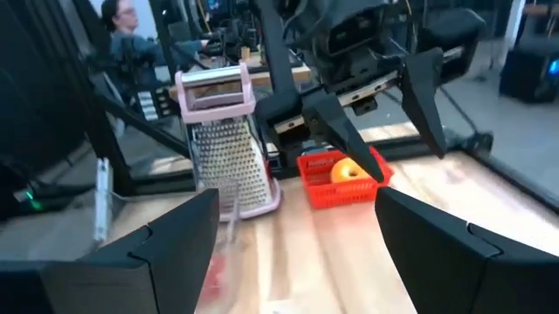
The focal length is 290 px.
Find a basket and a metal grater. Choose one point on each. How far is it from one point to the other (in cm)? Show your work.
Basket: pixel (328, 194), depth ≈ 49.9 cm
Metal grater: pixel (228, 151), depth ≈ 46.7 cm
Difference in the image plane ≈ 18.6 cm
Depth difference = 49.9 - 46.7 = 3.2 cm
Total distance = √(difference in the image plane² + depth difference²) = √(18.6² + 3.2²) = 18.9 cm
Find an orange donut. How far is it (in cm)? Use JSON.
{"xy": [346, 171], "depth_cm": 53.4}
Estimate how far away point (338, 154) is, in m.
0.580
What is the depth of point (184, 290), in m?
0.075
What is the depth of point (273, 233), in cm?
46.9
